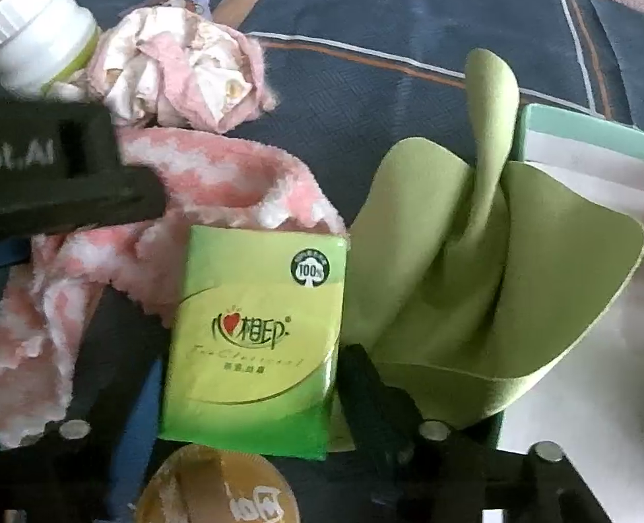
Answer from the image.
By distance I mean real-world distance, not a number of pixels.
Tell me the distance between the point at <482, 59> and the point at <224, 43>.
about 106 mm
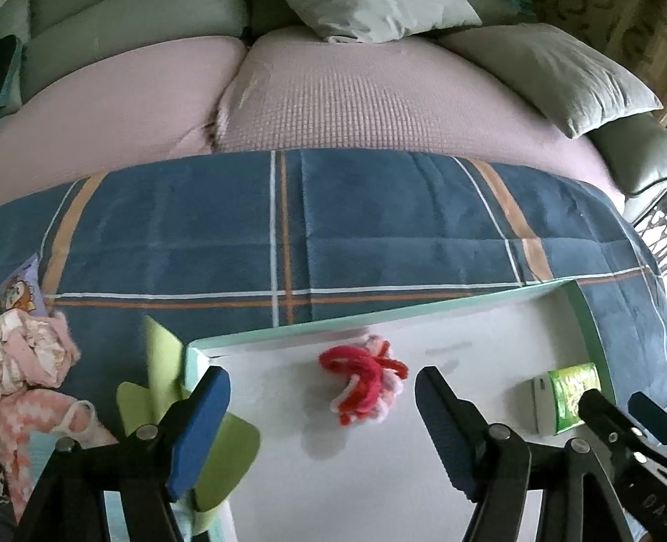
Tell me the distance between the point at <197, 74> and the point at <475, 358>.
about 573 mm
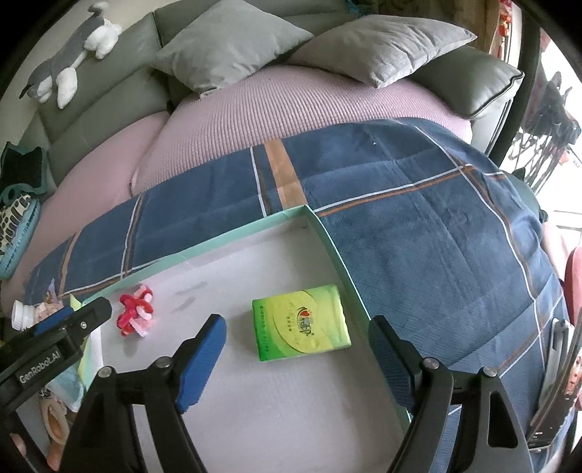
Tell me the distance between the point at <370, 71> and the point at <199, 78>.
about 454 mm
